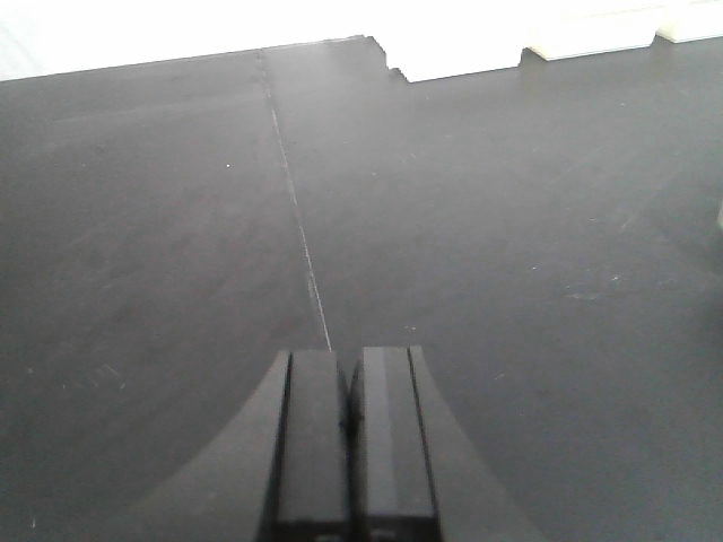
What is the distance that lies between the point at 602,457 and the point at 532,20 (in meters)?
0.48

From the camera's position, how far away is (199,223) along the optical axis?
0.41m

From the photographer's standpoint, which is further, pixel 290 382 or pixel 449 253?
pixel 449 253

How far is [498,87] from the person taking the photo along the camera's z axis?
1.888 feet

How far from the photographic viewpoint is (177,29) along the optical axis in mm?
715

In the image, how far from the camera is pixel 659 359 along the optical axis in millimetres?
286

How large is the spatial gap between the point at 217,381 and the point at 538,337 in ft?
0.57

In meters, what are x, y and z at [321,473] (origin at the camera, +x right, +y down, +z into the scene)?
(-0.004, 0.033, 0.080)

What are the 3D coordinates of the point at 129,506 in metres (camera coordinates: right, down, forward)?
(-0.093, 0.111, 0.237)

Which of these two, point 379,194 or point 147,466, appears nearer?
point 147,466

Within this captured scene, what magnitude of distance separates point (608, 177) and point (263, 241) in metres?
0.27

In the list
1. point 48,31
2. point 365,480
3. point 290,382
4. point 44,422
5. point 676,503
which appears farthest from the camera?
point 48,31

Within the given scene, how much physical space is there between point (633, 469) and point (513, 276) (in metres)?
0.13

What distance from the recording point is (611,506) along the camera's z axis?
22.9cm

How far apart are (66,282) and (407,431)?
34.2 centimetres

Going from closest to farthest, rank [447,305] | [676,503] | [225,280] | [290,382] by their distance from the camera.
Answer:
[290,382] → [676,503] → [447,305] → [225,280]

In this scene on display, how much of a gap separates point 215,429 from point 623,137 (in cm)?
40.7

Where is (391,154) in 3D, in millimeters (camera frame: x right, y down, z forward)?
(37, -79, 482)

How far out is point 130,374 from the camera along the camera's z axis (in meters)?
0.30

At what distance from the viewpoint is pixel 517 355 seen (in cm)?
29.4

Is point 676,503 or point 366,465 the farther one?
point 676,503

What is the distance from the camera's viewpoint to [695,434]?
0.25 metres

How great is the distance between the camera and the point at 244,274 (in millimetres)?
362
